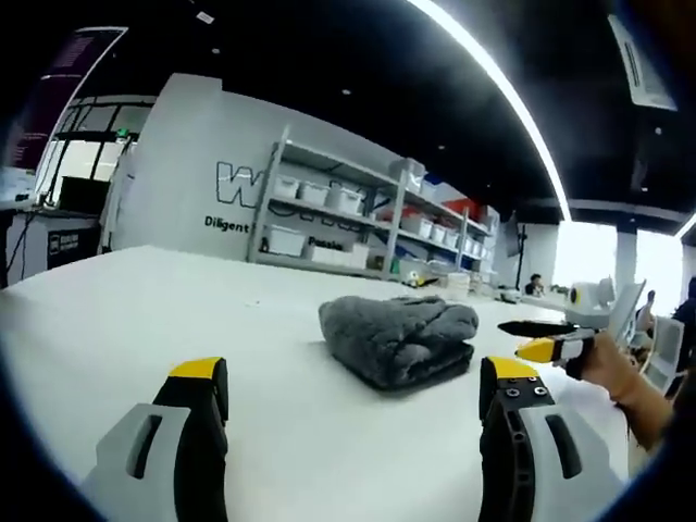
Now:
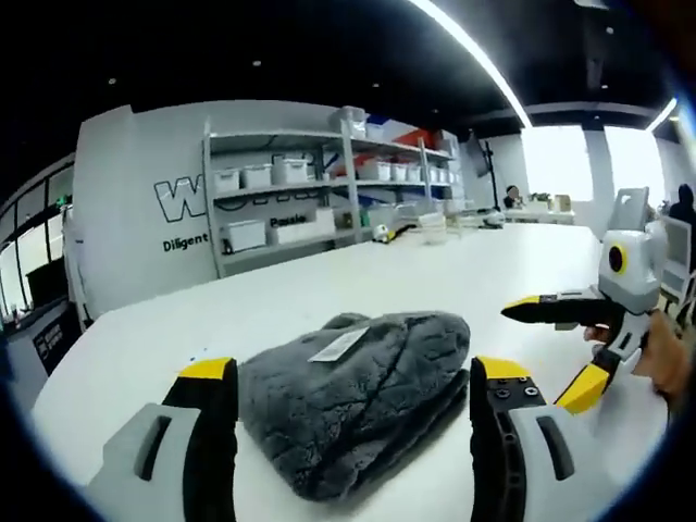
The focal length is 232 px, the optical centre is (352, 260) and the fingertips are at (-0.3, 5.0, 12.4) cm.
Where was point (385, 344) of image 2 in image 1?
[436, 304]
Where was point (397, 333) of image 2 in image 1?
[442, 303]
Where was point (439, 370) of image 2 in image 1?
[461, 327]
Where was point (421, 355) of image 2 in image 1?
[453, 316]
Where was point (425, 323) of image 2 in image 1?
[456, 306]
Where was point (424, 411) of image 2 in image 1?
[449, 351]
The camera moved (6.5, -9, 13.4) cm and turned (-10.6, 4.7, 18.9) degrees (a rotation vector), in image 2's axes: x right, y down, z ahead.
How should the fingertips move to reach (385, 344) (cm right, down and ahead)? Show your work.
Same point in image 1: (436, 304)
Lens distortion: small
Corrected for the turn = (436, 304) rotated by (10.6, -4.7, -18.9) degrees = (417, 235)
Shift in y = 235 - 344 = -109 px
Pixels from centre = 235 - 260 = -25 px
Depth = (focal length * move down - pixels from centre * move ahead) / shift = (232 * (-9) - (-25) * 13.4) / (-109) = (-2088 - (-335)) / (-109) = -1753 / (-109) = 16.1 cm
Right of the camera ≈ 2.4 cm
Down from the camera ≈ 6.2 cm
From the fingertips = (right, down, depth) - fingertips = (2.4, 6.2, 16.1) - (-0.3, 5.0, 12.4) = (2.7, 1.2, 3.7) cm
Between the fingers? no
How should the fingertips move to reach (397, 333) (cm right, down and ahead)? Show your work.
Same point in image 1: (442, 303)
Lens distortion: small
Corrected for the turn = (442, 303) rotated by (10.6, -4.7, -18.9) degrees = (422, 233)
Shift in y = 233 - 333 = -100 px
Pixels from centre = 233 - 260 = -27 px
Depth = (focal length * move down - pixels from centre * move ahead) / shift = (232 * (-9) - (-27) * 13.4) / (-100) = (-2088 - (-361.8)) / (-100) = -1726.2 / (-100) = 17.3 cm
Right of the camera ≈ 3.5 cm
Down from the camera ≈ 5.7 cm
From the fingertips = (right, down, depth) - fingertips = (3.5, 5.7, 17.3) - (-0.3, 5.0, 12.4) = (3.8, 0.7, 4.9) cm
Between the fingers? no
